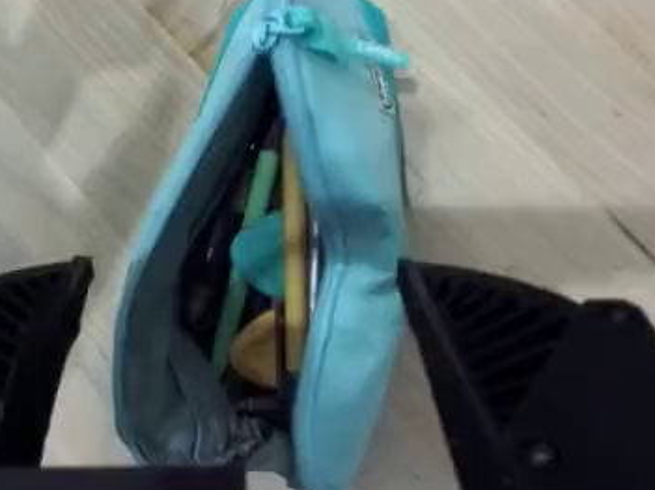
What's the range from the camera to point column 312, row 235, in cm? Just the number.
30.6

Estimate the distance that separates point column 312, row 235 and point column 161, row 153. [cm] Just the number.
10.0

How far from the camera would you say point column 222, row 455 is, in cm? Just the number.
30.2

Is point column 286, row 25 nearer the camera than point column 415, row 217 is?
Yes

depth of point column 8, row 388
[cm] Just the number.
12.5

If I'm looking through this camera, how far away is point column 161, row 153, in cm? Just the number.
34.8

